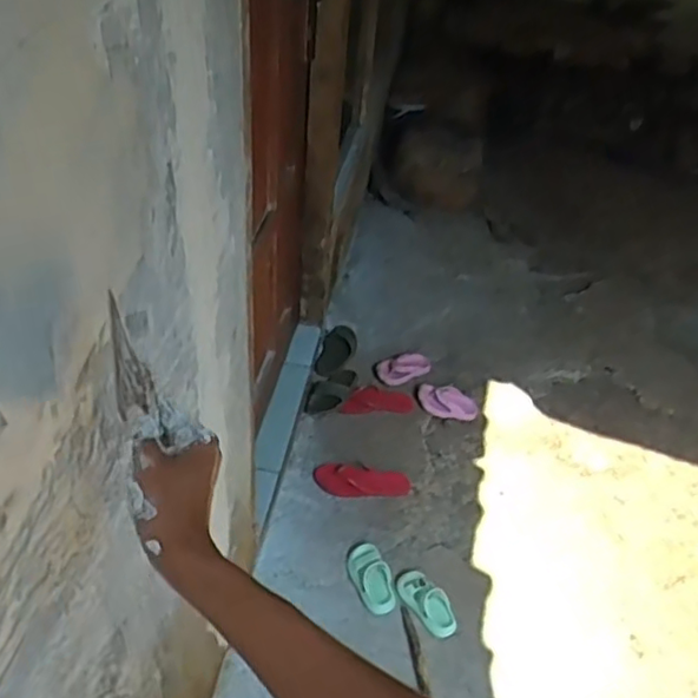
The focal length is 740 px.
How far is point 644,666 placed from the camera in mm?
1716

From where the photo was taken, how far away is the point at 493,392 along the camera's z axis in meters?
2.327

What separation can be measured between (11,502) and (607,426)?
84.67 inches

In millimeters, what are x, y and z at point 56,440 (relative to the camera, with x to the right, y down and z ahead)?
(-238, 74, 600)

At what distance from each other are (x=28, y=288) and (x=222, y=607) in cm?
25.7

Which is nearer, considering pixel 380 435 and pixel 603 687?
pixel 603 687

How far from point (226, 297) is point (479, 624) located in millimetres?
1077

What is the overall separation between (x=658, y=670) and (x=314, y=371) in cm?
116.5

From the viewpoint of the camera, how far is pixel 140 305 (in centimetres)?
73.7

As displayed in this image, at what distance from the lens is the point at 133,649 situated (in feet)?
2.949

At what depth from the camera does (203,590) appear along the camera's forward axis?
478 mm

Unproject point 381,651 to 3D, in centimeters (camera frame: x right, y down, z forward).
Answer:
(7.3, 68.1, 166.0)

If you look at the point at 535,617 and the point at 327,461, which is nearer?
the point at 535,617

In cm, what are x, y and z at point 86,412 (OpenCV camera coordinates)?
(-23.2, 5.6, 65.1)

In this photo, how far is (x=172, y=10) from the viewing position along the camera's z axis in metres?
0.688

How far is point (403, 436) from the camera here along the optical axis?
208.7 cm

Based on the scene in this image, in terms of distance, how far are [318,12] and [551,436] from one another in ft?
4.524

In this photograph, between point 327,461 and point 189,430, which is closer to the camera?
point 189,430

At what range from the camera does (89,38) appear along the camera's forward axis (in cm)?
54.7

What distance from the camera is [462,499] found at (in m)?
2.030

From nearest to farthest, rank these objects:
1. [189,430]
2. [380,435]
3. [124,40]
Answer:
[189,430]
[124,40]
[380,435]

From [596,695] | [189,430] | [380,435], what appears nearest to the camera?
[189,430]

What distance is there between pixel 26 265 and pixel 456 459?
1.726 m
